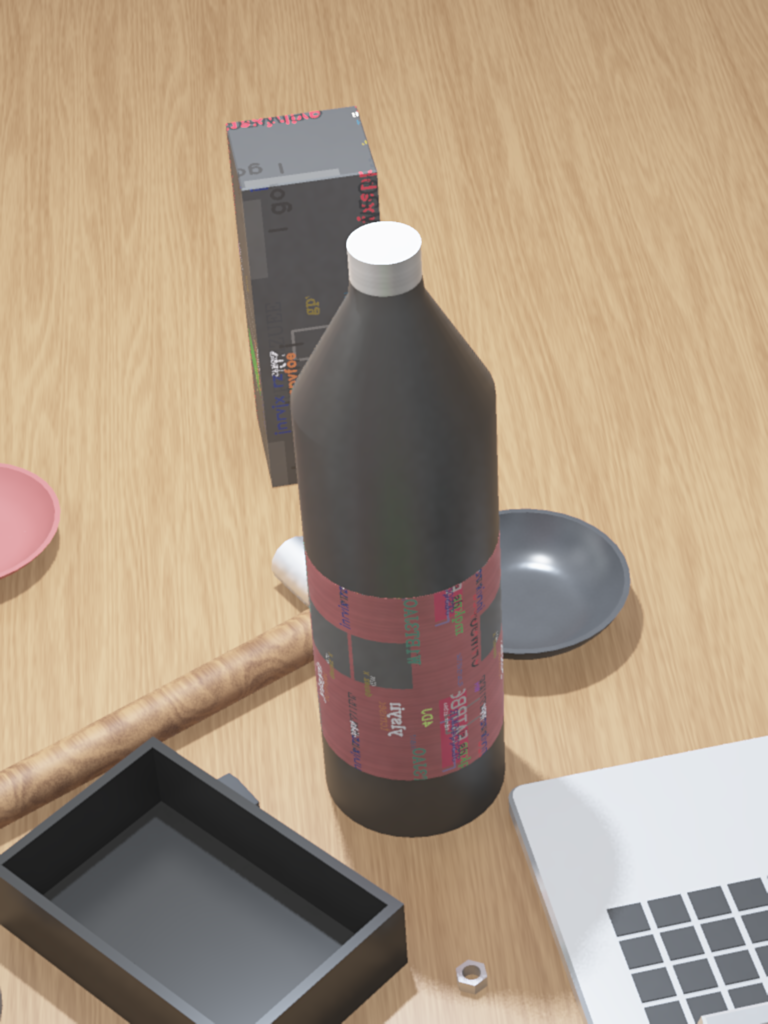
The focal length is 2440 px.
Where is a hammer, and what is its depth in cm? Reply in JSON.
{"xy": [166, 705], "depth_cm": 120.1}
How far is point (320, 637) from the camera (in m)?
1.105
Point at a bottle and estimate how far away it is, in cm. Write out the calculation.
Pixel: (402, 549)
Endpoints: (303, 535), (498, 523)
Span in pixels = √((498 - 303)² + (535 - 523)²) = 195 px
Real span ≈ 8.5 cm
Distance = focal length · real span / span in pixels = 2440 · 8.5 / 195 = 106.4 cm
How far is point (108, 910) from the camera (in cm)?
113.1
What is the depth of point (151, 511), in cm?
135.0
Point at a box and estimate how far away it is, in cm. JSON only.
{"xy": [295, 248], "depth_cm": 125.9}
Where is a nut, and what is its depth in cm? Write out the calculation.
Pixel: (471, 970)
Endpoints: (467, 960), (475, 993)
Span in pixels = √((475 - 467)² + (993 - 960)²) = 34 px
Real span ≈ 1.6 cm
Distance = focal length · real span / span in pixels = 2440 · 1.6 / 34 = 114.8 cm
